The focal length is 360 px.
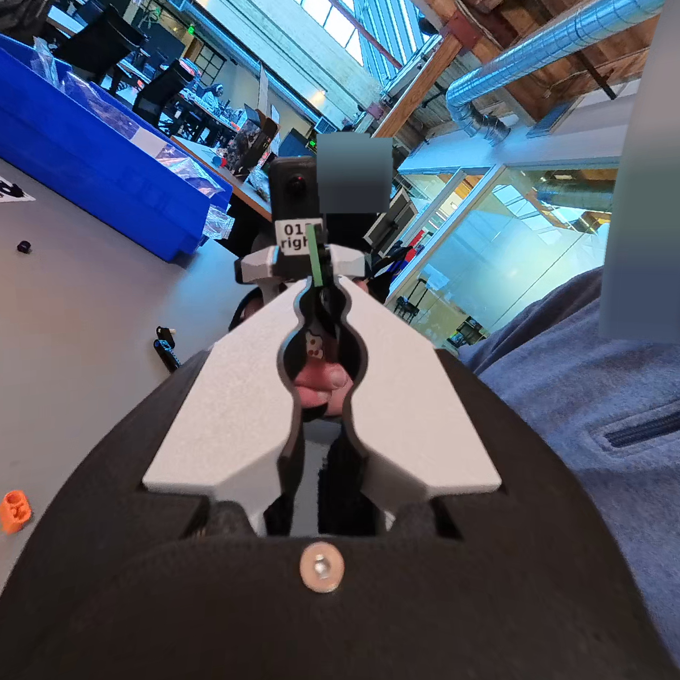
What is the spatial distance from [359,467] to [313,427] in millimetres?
317

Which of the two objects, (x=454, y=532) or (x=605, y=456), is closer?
(x=454, y=532)

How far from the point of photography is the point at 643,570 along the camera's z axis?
0.591ft

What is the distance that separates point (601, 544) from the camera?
59 mm

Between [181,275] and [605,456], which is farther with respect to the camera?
[181,275]

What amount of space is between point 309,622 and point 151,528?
29 mm

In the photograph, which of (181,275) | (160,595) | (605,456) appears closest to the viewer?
(160,595)

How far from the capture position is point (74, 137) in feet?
1.184

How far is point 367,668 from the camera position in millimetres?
44

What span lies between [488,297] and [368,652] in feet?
13.524

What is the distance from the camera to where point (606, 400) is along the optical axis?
256 millimetres

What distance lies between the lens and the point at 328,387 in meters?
0.246

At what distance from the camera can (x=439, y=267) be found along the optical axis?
4.410 metres

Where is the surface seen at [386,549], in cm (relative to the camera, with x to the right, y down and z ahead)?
(0.6, 2.9, 5.3)

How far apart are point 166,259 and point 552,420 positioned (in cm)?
44.0

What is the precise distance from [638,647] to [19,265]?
0.376 metres

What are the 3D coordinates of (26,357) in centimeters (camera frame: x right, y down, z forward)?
(-19.5, 1.0, 21.6)

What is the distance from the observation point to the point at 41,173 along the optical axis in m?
0.377

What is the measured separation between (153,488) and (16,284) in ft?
0.946

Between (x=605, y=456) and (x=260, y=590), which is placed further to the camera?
(x=605, y=456)

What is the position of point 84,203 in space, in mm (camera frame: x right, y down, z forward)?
(-300, -161, 399)

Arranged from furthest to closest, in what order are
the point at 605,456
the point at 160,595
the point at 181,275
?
the point at 181,275, the point at 605,456, the point at 160,595

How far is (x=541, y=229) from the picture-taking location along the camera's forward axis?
147.21 inches
